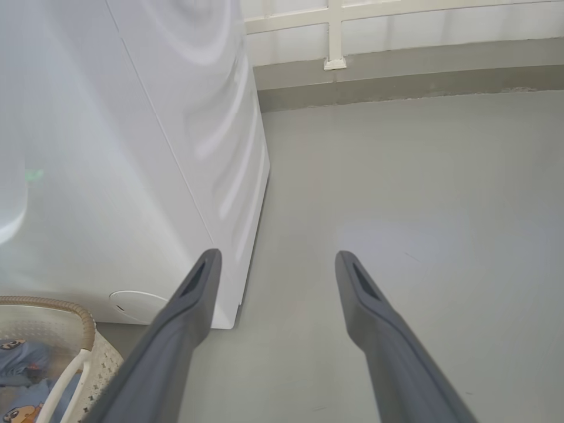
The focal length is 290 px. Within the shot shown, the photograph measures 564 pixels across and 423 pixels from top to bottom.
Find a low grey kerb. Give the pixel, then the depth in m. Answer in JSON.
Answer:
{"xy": [422, 77], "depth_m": 0.843}

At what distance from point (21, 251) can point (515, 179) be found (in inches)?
32.05

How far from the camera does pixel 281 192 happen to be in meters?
0.654

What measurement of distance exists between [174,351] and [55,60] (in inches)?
7.34

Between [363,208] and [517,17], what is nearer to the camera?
[363,208]

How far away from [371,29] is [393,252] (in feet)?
2.739

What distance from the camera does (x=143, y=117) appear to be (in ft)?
0.718

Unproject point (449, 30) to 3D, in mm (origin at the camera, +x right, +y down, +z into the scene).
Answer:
(551, -596, 956)

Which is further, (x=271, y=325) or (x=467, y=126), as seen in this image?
(x=467, y=126)

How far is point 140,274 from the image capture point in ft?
1.058

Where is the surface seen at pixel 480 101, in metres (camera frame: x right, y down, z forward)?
(0.552, -0.307, 0.818)

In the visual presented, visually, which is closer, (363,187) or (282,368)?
(282,368)

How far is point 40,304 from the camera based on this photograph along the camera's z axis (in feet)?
1.189

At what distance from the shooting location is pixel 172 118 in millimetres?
258

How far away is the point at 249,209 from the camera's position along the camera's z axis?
0.513m

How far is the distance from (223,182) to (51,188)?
19.1 centimetres

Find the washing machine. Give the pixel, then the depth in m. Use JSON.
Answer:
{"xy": [99, 147], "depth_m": 0.200}

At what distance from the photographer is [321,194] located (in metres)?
0.633

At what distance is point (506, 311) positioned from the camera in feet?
1.320
